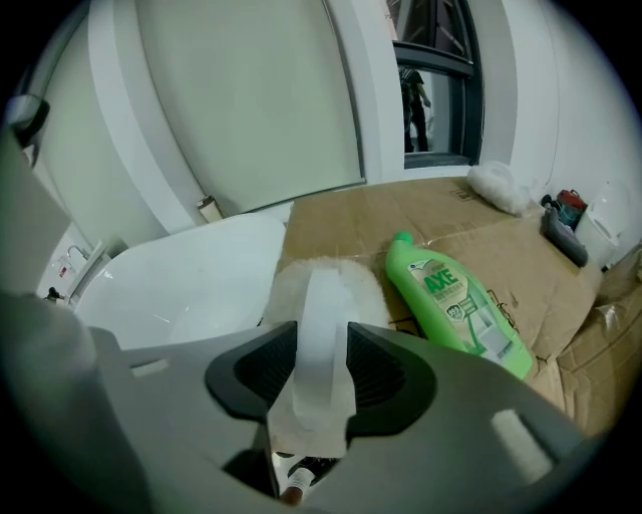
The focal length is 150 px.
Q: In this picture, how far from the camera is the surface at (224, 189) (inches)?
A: 26.1 inches.
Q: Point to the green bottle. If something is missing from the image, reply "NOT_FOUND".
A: (456, 306)
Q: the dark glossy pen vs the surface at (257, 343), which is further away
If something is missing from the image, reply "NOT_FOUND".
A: NOT_FOUND
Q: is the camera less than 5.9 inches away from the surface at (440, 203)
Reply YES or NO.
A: NO.
